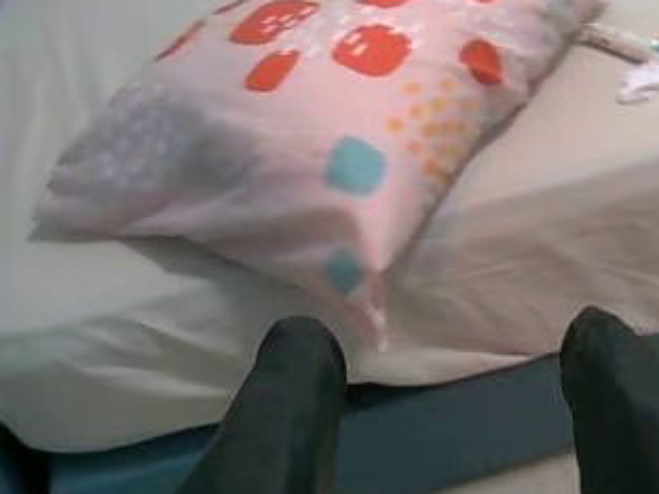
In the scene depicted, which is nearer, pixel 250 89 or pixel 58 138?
pixel 250 89

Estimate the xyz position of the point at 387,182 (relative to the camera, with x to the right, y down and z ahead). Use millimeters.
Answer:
(49, -53, 711)

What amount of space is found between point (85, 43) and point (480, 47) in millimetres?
613

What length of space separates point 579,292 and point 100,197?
1.623 ft

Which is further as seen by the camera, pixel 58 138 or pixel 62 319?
pixel 58 138

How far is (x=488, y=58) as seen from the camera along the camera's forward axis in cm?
82.2

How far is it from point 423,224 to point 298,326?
725mm

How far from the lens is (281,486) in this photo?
0.237 feet

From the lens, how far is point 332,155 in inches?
28.33

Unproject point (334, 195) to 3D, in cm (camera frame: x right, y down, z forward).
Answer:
(0.6, -4.2, 70.6)

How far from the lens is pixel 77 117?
1.047 metres

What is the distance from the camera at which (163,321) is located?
81.7 centimetres

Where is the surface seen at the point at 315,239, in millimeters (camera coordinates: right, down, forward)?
(-10, -6, 720)

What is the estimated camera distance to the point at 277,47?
80.6cm

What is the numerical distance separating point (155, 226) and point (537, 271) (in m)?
0.380

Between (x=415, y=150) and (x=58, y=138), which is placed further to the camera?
(x=58, y=138)

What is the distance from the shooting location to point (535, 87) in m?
0.952

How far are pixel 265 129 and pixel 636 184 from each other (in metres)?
0.374

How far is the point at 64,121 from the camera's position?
41.08 inches

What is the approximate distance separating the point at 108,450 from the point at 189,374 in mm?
151

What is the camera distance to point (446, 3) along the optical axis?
0.836m
